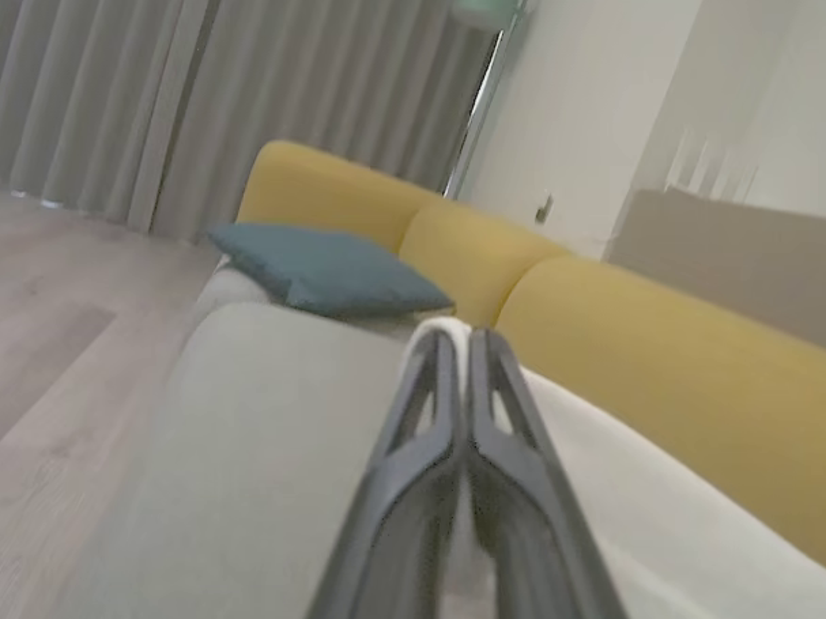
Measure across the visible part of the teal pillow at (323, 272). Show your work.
Physical size ~ 50.7 cm
Endpoints: (230, 261), (438, 287)
Size in the image = sqrt((438 - 230)**2 + (287 - 261)**2) = 210 px
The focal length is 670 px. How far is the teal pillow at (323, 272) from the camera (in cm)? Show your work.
Depth = focal length * physical size / size in the image = 670 * 50.7 / 210 = 161.8 cm
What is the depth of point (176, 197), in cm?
333.6
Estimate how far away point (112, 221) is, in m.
3.25
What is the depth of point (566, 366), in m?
1.16
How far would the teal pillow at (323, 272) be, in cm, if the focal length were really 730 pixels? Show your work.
Depth = focal length * physical size / size in the image = 730 * 50.7 / 210 = 176.2 cm
